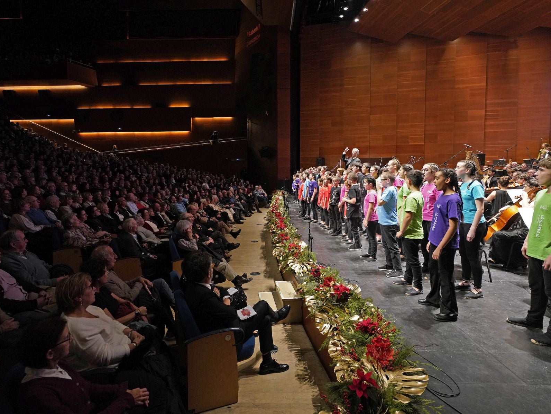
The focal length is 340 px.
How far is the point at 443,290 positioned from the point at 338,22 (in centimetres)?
1481

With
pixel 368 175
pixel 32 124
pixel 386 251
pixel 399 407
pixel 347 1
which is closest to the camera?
pixel 399 407

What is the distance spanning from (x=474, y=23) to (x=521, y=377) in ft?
45.8

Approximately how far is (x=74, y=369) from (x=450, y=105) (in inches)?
645

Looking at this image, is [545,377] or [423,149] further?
[423,149]

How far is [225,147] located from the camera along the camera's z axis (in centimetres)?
1960

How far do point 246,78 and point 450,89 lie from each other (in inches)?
408

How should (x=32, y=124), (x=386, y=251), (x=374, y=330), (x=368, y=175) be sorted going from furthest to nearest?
(x=32, y=124), (x=368, y=175), (x=386, y=251), (x=374, y=330)

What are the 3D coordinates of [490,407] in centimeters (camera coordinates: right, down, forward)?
(132, 123, 207)

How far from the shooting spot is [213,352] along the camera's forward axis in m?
2.24

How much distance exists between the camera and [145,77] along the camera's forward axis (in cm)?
1958

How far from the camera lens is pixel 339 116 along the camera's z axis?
51.9 ft

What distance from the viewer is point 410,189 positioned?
14.3ft

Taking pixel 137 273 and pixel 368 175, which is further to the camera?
pixel 368 175

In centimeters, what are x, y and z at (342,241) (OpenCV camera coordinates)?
(142, 73, 715)

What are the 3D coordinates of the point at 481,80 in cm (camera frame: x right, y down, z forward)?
(869, -533, 1419)

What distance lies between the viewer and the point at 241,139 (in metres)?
19.5

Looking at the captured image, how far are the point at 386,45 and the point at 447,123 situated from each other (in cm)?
435

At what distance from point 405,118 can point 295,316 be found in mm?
13872

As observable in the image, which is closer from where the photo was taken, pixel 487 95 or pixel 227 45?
pixel 487 95

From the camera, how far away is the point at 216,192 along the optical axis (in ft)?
39.0

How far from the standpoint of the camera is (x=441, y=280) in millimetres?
3283

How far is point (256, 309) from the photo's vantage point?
9.10 ft
